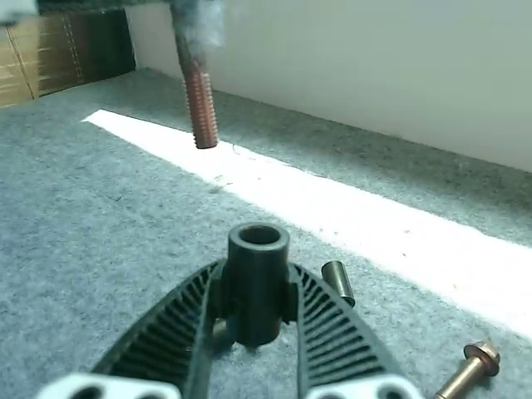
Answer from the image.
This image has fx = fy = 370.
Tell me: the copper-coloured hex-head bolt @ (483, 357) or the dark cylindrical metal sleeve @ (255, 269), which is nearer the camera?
the dark cylindrical metal sleeve
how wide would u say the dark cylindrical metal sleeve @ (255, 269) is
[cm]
1.9 cm
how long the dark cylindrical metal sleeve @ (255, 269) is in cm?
3.8 cm
